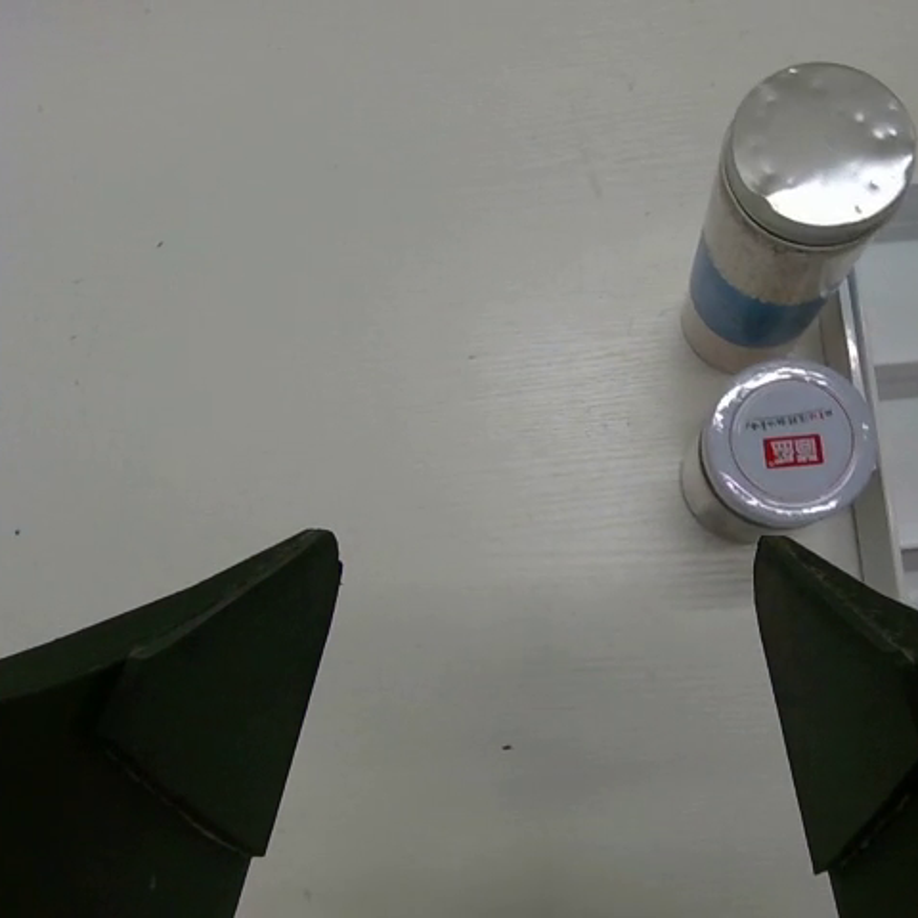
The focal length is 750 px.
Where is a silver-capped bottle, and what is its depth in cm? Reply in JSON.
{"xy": [819, 144], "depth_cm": 22.7}
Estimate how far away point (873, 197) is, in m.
0.224
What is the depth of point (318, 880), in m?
0.342
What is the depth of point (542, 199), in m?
0.391
